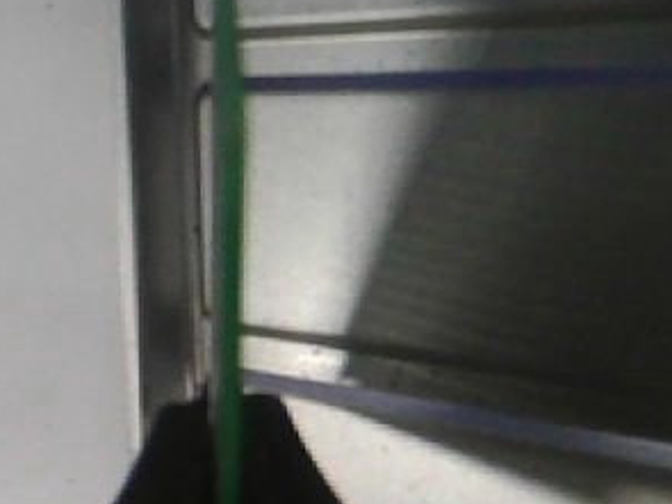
(1) How far into the scene is the point at column 283, row 457, counting from the camera? (Unit: cm)
Solution: 10.0
(2) How far into the scene is the point at column 299, row 185, counting from the camera? (Unit: cm)
Solution: 15.9
(3) How far into the scene is the point at column 99, row 470, counting from the camera? (Unit: cm)
Solution: 19.4
(4) How far into the scene is the point at column 197, row 242, counting from the camera? (Unit: cm)
Solution: 17.1
(5) How far into the scene is the point at column 285, row 299, counting from the camera? (Unit: cm)
Solution: 16.3
